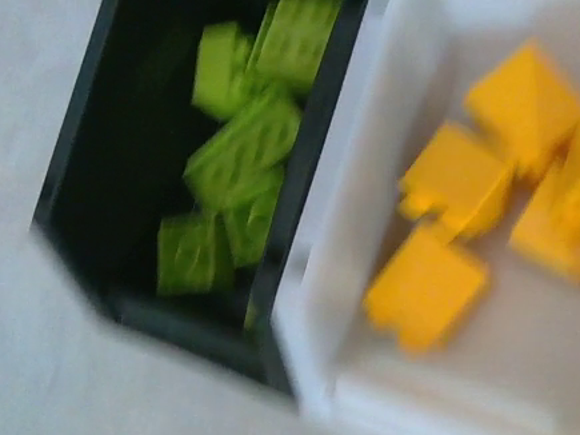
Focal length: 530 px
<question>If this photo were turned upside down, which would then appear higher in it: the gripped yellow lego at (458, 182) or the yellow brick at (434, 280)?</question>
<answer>the yellow brick</answer>
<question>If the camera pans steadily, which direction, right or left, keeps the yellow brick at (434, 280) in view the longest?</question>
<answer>right</answer>
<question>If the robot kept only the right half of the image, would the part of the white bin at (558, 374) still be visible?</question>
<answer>yes</answer>
